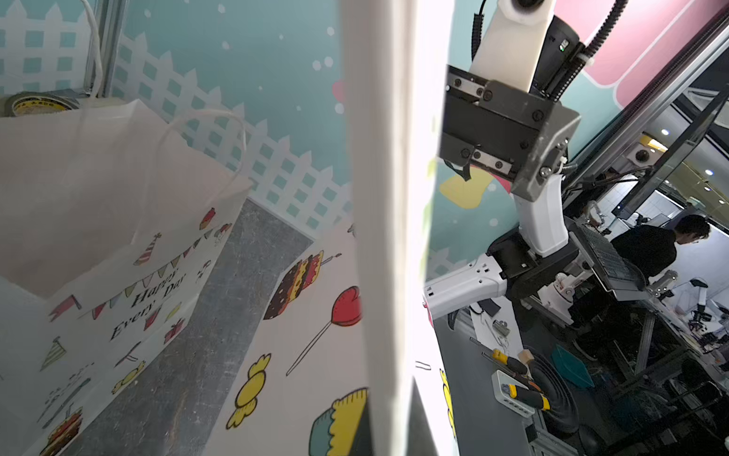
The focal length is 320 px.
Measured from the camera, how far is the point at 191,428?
1.359ft

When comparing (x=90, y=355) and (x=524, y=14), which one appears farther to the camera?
(x=90, y=355)

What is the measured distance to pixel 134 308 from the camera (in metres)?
0.296

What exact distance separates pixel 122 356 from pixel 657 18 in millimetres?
920

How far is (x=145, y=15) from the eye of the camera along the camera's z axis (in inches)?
26.93

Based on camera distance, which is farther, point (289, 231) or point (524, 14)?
point (289, 231)

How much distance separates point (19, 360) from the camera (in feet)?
0.717

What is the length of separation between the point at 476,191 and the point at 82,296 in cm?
68.3

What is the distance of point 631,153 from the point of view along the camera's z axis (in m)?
0.593

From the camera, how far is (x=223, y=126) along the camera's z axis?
2.521ft

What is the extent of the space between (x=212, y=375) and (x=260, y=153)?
1.592 ft

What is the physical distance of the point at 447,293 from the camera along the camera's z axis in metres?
0.503

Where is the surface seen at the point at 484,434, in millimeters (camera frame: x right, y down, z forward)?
(246, 392, 636)

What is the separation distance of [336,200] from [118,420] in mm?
546

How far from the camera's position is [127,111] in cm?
33.9

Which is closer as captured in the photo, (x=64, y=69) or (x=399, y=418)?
(x=399, y=418)

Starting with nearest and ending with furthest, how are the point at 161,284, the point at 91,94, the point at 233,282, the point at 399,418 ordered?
the point at 399,418, the point at 161,284, the point at 233,282, the point at 91,94

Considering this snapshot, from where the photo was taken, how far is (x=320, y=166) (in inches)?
30.54

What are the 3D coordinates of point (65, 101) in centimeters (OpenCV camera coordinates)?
(-55.2, -22.0, 62.1)

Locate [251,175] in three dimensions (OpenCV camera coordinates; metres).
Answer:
(-0.281, -0.125, 0.817)

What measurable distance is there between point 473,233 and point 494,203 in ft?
0.287

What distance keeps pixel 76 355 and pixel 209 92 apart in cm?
62.5

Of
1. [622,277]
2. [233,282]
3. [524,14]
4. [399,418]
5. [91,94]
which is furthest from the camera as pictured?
[91,94]
